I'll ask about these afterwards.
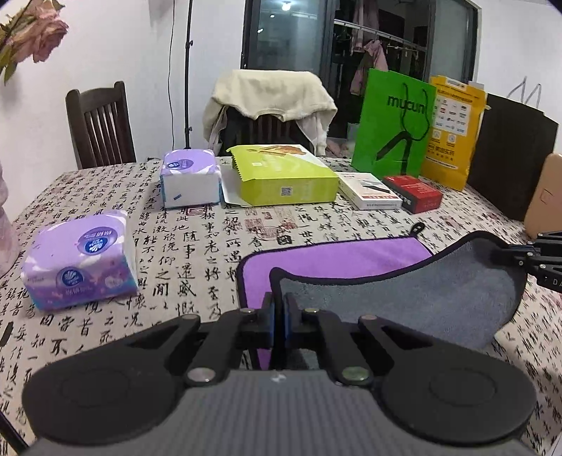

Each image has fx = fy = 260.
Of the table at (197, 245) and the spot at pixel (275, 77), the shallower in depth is the table at (197, 245).
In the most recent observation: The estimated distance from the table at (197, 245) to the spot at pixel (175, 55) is 60.9 in.
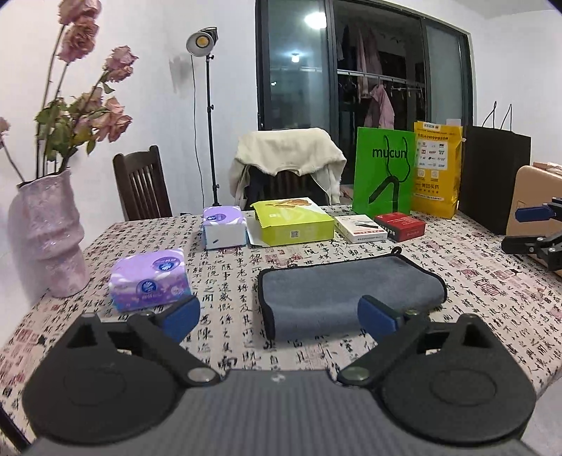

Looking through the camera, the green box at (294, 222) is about 24.1 in away.
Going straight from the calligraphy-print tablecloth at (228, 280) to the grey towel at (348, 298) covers 9.0 in.
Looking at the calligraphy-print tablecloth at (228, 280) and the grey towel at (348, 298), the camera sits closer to the grey towel.
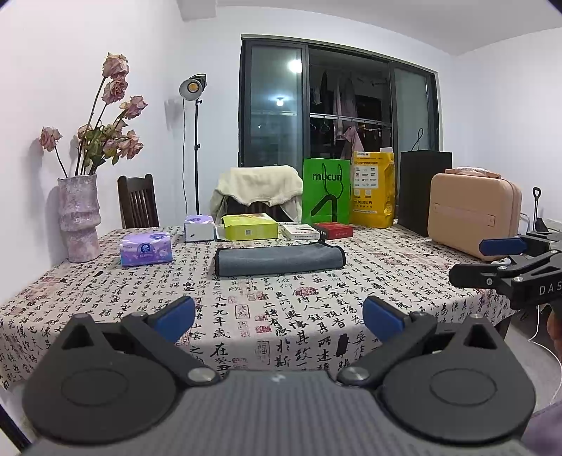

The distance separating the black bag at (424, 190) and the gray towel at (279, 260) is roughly 26.7 in.
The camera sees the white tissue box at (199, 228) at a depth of 32.4 in.
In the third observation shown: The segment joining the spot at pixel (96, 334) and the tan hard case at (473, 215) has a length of 32.8 in.
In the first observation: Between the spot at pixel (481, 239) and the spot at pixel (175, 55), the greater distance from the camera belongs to the spot at pixel (175, 55).
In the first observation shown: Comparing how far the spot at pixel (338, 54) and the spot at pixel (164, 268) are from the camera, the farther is the spot at pixel (338, 54).
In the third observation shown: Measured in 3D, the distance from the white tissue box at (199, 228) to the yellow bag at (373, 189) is 27.2 in.
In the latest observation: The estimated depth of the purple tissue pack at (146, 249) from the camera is 23.4 in.
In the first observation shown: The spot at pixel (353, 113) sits 130.3 in from the camera.
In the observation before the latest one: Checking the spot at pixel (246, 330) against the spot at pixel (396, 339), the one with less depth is the spot at pixel (396, 339).
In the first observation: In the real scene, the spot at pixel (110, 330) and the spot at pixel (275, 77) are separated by 53.8 in, point to point.
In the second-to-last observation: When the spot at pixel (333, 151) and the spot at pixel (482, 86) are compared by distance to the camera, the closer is the spot at pixel (333, 151).
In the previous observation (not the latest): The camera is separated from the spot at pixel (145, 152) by 43.0 in.
